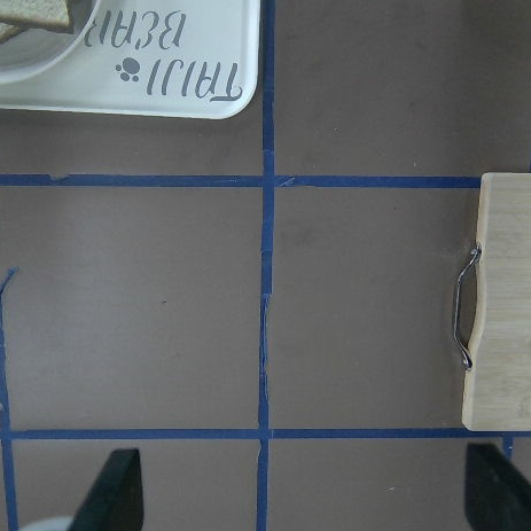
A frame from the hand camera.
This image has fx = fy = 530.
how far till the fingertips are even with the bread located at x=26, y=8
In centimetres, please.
approximately 26.4 centimetres
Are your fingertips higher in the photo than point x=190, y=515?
yes
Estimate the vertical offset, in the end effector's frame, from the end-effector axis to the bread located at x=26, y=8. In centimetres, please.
23.1 centimetres up
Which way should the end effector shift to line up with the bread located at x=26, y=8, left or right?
left
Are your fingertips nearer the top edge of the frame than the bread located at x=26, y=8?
no
